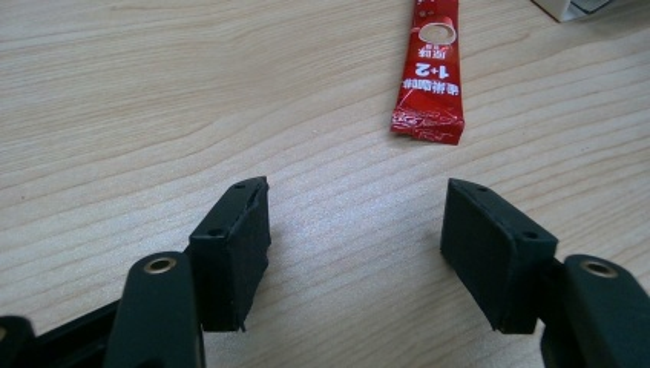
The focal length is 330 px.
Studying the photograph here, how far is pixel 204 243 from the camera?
6.6cm

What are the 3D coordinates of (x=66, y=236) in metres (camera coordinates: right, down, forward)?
(-0.086, 0.018, 0.110)

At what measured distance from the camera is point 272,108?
5.48 inches

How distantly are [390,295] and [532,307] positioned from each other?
1.61 inches

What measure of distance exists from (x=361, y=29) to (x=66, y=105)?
137mm

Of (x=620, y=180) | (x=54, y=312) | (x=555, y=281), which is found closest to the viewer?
(x=555, y=281)

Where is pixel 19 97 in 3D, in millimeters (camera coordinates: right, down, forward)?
(-130, -37, 141)

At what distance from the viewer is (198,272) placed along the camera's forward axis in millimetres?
68

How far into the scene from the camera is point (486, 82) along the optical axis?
0.148 meters

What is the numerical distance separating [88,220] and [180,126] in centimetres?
4.7

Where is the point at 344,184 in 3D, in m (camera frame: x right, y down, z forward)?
(0.007, 0.000, 0.121)

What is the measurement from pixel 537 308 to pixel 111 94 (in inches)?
6.60

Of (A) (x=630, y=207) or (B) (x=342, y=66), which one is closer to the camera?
(A) (x=630, y=207)

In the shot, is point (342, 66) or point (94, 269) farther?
point (342, 66)

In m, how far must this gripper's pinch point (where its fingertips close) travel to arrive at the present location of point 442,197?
0.033

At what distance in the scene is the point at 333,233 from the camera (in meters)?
0.112

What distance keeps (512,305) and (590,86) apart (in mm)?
130

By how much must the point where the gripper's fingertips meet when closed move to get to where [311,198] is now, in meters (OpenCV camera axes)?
(-0.014, -0.002, 0.005)

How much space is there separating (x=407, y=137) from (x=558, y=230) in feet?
0.202

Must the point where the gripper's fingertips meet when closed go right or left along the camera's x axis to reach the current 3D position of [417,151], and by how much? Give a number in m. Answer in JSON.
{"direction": "right", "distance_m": 0.026}

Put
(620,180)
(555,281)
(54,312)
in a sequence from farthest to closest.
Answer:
(620,180) → (54,312) → (555,281)

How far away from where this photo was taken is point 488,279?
7.4cm

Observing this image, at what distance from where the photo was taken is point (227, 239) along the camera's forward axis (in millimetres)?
66

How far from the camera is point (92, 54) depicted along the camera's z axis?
0.154 metres

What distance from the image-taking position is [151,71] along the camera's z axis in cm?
14.9

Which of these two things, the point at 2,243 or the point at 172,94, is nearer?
the point at 2,243

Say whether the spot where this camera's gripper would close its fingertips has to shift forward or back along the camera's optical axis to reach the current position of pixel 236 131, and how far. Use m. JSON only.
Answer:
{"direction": "forward", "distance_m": 0.019}
